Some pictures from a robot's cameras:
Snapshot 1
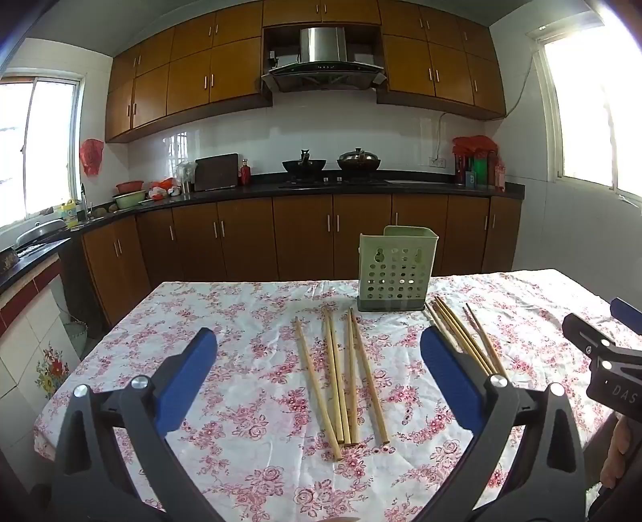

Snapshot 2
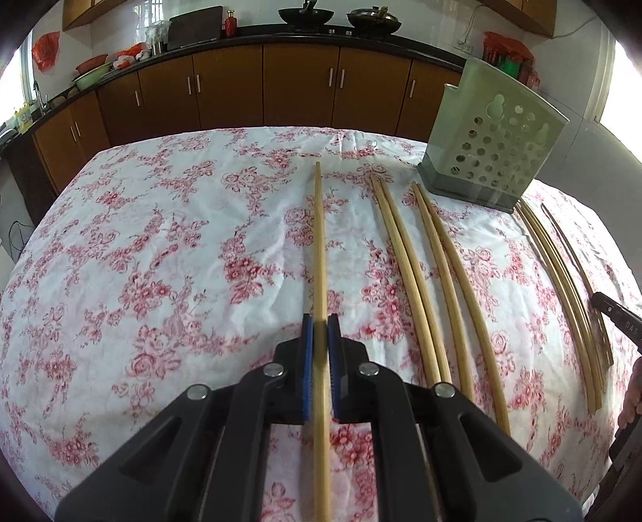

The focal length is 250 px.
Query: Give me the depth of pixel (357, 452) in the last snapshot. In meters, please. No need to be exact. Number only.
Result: 0.1
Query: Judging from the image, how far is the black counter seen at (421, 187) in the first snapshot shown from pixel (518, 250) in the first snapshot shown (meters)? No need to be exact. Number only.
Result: 1.1
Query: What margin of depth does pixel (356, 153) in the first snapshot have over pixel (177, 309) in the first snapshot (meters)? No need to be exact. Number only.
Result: 1.2
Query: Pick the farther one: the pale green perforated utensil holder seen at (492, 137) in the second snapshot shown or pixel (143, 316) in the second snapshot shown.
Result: pale green perforated utensil holder seen at (492, 137) in the second snapshot shown
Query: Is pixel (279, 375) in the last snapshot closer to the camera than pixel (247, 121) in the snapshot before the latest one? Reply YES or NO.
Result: YES
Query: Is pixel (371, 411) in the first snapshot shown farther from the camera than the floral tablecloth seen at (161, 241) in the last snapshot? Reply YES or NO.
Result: YES
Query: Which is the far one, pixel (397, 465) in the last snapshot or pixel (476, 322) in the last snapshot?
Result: pixel (476, 322) in the last snapshot
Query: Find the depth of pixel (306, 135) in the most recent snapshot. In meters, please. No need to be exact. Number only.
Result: 0.3
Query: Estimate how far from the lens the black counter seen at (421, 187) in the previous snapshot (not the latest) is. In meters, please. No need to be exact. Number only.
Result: 1.5
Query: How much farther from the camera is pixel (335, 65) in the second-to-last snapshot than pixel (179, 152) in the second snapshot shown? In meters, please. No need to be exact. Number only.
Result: 1.0
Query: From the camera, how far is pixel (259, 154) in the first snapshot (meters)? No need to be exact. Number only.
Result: 1.9
